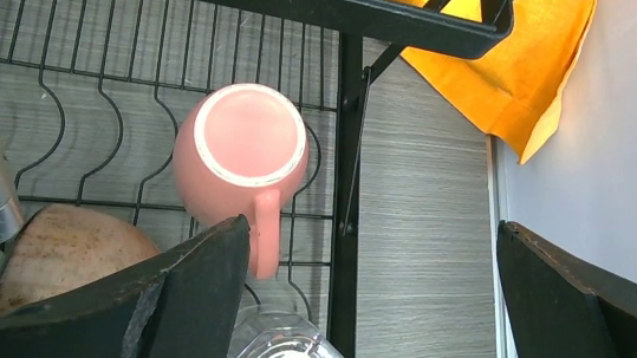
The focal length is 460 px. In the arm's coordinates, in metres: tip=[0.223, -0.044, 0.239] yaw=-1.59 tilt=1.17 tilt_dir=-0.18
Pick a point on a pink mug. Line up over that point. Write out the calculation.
Pink mug: pixel (240, 150)
Where the gripper would land: (268, 268)
Gap right in the picture ≈ -0.036 m
Gap up in the picture ≈ 0.051 m
Picture right, in the arm's axes = (cos(yaw), sin(yaw)) = (cos(-1.59), sin(-1.59)) = (-0.019, -1.000)
Picture up, in the arm's axes = (-sin(yaw), cos(yaw)) = (1.000, -0.019)
Move = gap right * picture right + gap up * picture up = -0.036 * (-0.019, -1.000) + 0.051 * (1.000, -0.019) = (0.052, 0.035) m
Target = tip + move = (0.223, -0.044) + (0.052, 0.035) = (0.275, -0.009) m
Length of the move = sqrt(0.052^2 + 0.035^2) = 0.063 m
Lined up before the move (within 0.02 m)? 0.063 >= 0.02, so no
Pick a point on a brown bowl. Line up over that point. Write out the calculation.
Brown bowl: pixel (69, 247)
Where the gripper would land: (268, 268)
Gap right in the picture ≈ -0.105 m
Gap up in the picture ≈ -0.002 m
Picture right, in the arm's axes = (cos(yaw), sin(yaw)) = (cos(-1.59), sin(-1.59)) = (-0.019, -1.000)
Picture up, in the arm's axes = (-sin(yaw), cos(yaw)) = (1.000, -0.019)
Move = gap right * picture right + gap up * picture up = -0.105 * (-0.019, -1.000) + (-0.002) * (1.000, -0.019) = (0.000, 0.105) m
Target = tip + move = (0.223, -0.044) + (0.000, 0.105) = (0.223, 0.061) m
Length of the move = sqrt(0.000^2 + 0.105^2) = 0.105 m
Lined up before the move (within 0.02 m)? 0.105 >= 0.02, so no
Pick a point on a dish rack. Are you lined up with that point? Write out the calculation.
Dish rack: pixel (114, 49)
Where the gripper would land: (268, 268)
Gap right in the picture ≈ -0.126 m
Gap up in the picture ≈ 0.155 m
Picture right, in the arm's axes = (cos(yaw), sin(yaw)) = (cos(-1.59), sin(-1.59)) = (-0.019, -1.000)
Picture up, in the arm's axes = (-sin(yaw), cos(yaw)) = (1.000, -0.019)
Move = gap right * picture right + gap up * picture up = -0.126 * (-0.019, -1.000) + 0.155 * (1.000, -0.019) = (0.157, 0.123) m
Target = tip + move = (0.223, -0.044) + (0.157, 0.123) = (0.380, 0.079) m
Length of the move = sqrt(0.157^2 + 0.123^2) = 0.199 m
Lined up (within 0.02 m)? 0.199 >= 0.02, so no
